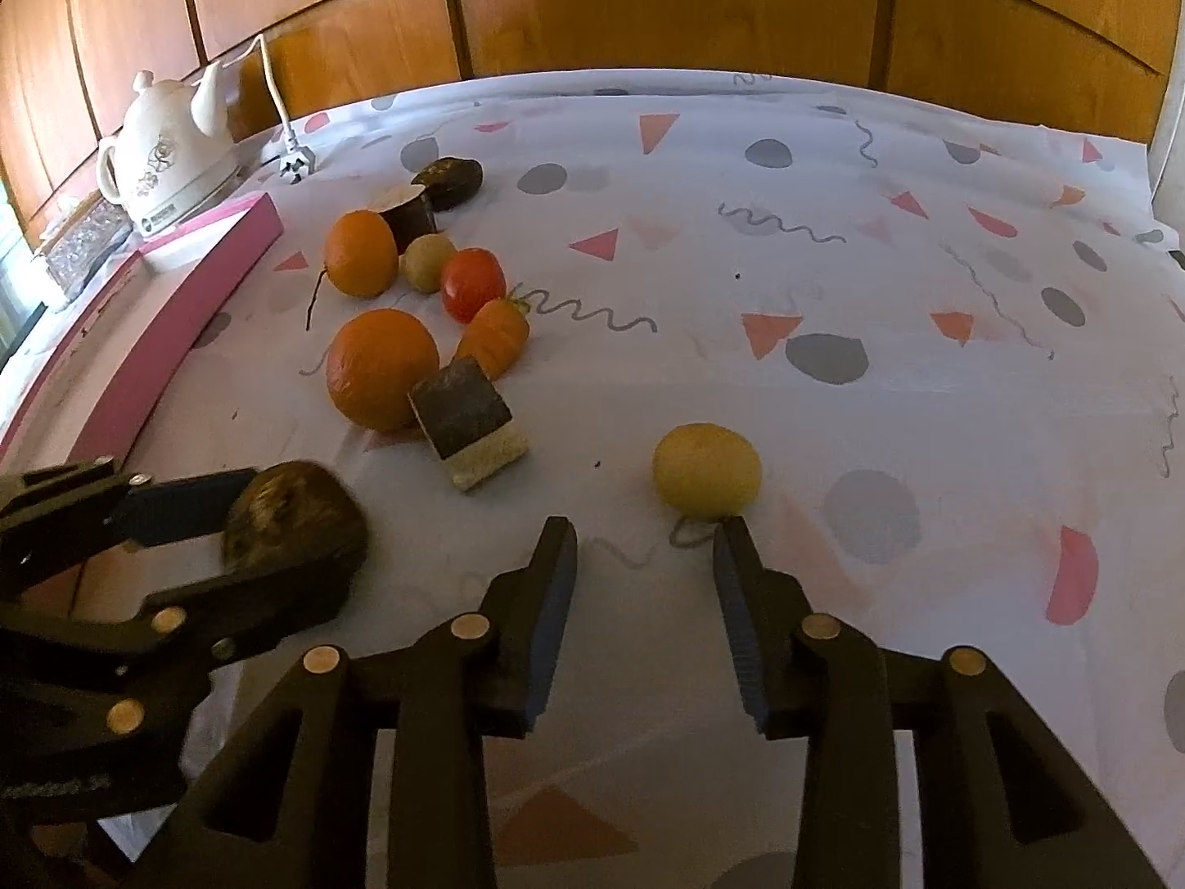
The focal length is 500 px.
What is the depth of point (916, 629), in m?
0.105
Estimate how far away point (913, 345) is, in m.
0.176
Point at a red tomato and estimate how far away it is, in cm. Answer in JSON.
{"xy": [473, 284], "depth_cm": 18.1}
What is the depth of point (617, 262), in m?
0.218
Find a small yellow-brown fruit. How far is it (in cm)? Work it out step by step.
Pixel: (706, 468)
Opposite edges: (651, 472), (762, 472)
Span in pixels = 762 - 651 = 111 px
Actual span: about 2.8 cm
Distance = focal length * actual span / span in pixels = 500 * 2.8 / 111 = 12.6 cm
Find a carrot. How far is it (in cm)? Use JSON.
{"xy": [493, 335], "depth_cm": 16.4}
